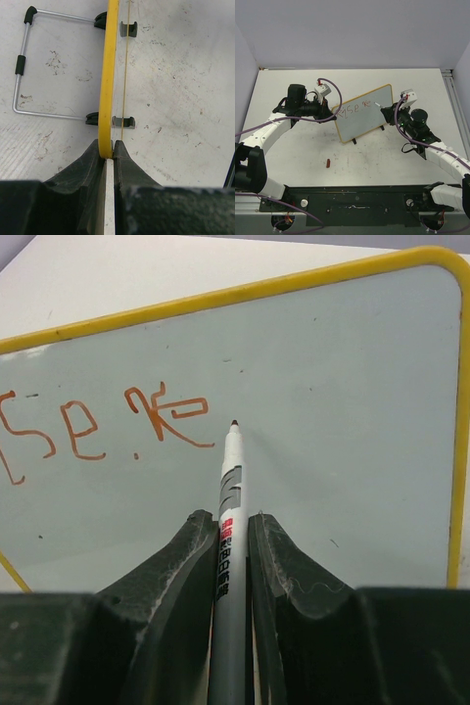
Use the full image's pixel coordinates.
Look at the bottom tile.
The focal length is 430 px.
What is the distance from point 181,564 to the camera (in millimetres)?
93

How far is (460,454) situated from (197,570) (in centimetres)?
16.2

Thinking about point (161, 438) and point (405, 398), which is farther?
point (161, 438)

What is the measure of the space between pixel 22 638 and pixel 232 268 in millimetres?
579

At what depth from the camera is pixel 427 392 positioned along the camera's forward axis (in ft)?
0.606

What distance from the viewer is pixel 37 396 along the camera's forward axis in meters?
0.218

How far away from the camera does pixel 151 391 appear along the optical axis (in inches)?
8.13

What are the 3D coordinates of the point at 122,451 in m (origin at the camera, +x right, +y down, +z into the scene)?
(-0.061, -0.010, 0.230)

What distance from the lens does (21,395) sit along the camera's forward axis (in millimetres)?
219

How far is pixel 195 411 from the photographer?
8.22 inches

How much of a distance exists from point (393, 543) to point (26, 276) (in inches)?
28.09

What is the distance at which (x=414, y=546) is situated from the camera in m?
0.237

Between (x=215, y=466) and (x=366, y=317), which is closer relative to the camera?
(x=366, y=317)

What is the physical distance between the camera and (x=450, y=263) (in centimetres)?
15.6

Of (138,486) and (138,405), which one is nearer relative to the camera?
(138,405)

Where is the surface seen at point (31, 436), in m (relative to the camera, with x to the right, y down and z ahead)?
(-0.111, -0.018, 0.233)

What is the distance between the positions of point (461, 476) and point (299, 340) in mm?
105
